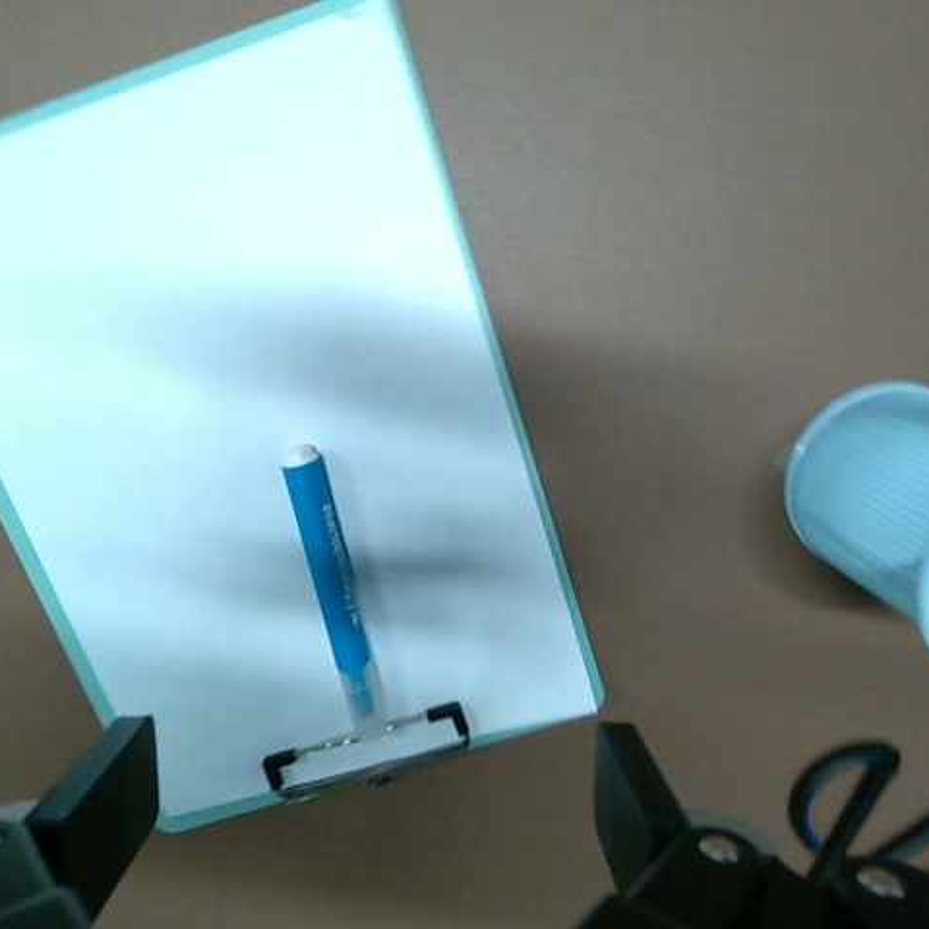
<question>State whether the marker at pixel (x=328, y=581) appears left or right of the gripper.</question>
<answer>Left</answer>
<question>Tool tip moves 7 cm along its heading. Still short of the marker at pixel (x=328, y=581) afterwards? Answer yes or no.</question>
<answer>Yes</answer>
